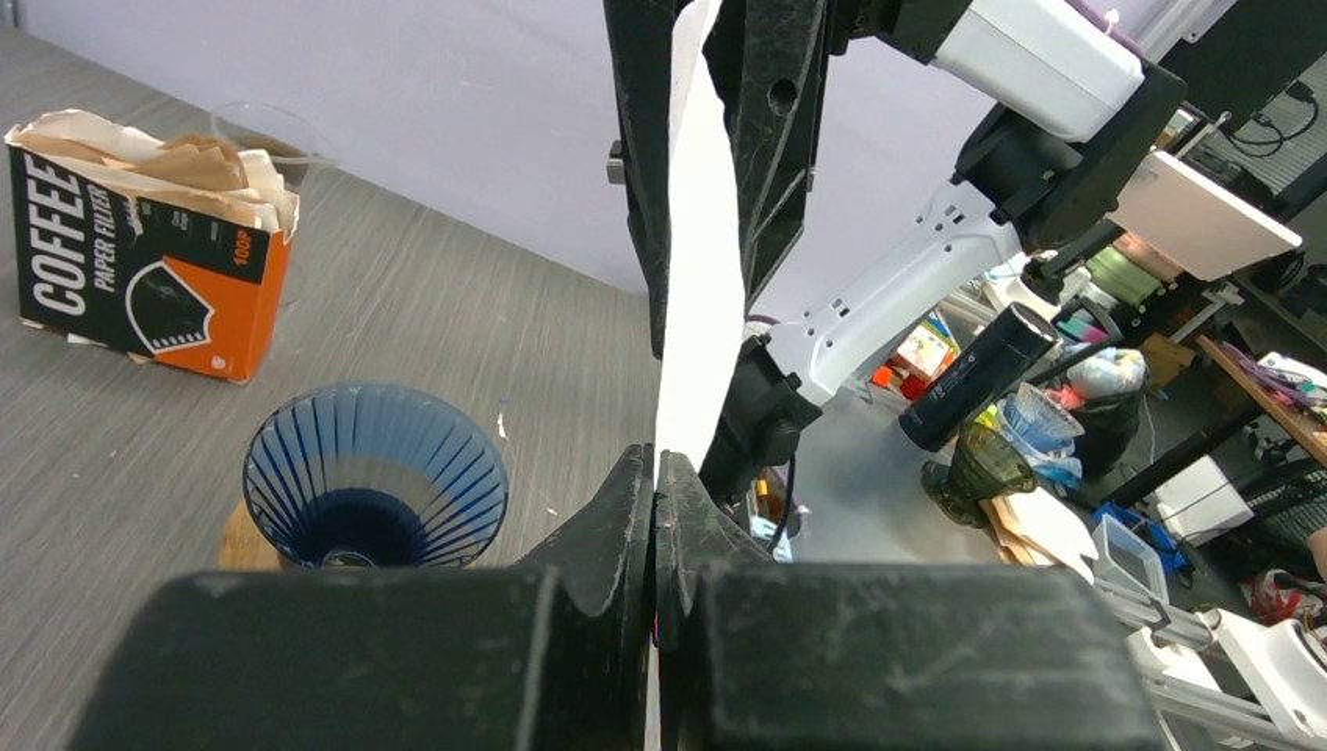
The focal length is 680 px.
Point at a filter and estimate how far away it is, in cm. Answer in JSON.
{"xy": [374, 473], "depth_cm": 30.2}
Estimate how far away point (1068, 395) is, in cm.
313.6
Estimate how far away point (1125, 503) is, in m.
3.27
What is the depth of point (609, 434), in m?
0.63
